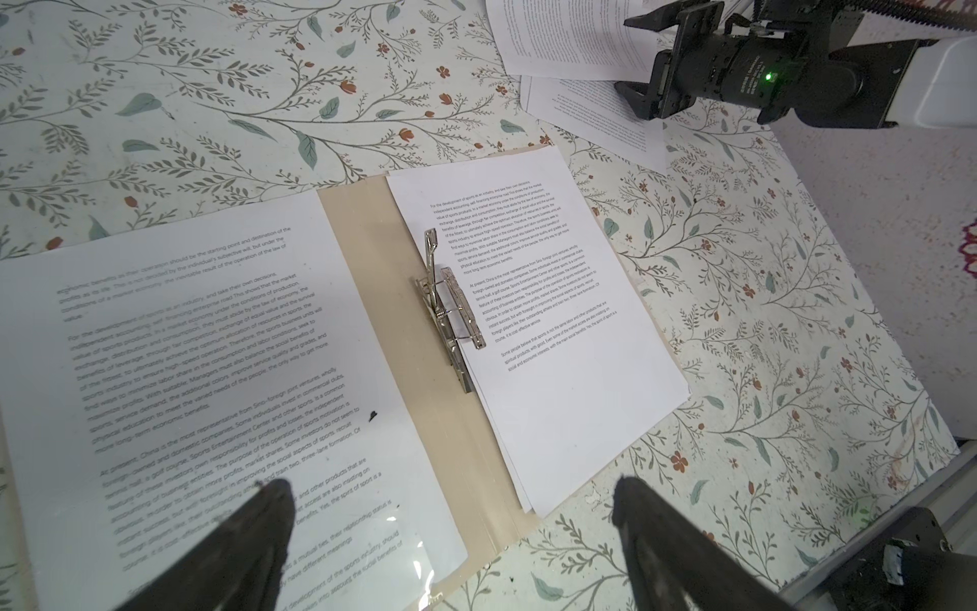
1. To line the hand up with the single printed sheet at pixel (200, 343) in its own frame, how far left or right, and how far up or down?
left 177 millimeters, then down 42 millimeters
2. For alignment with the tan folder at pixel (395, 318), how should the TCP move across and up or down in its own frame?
left 49 millimeters, then down 49 millimeters
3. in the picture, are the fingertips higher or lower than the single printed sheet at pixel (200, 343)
lower
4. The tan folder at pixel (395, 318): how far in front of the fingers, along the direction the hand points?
186 millimeters
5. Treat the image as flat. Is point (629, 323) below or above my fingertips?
above
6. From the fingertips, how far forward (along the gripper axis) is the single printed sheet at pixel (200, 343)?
141 millimeters
